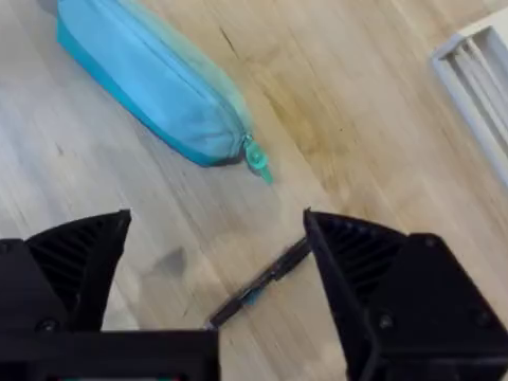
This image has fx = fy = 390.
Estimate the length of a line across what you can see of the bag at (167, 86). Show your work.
Physical size ≈ 8.9 cm
Opposite edges: (138, 120), (199, 51)
Size in the image = sqrt((199 - 138)^2 + (120 - 51)^2) = 92 px
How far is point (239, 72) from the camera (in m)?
0.414
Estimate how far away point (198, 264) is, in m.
0.383
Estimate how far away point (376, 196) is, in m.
0.400
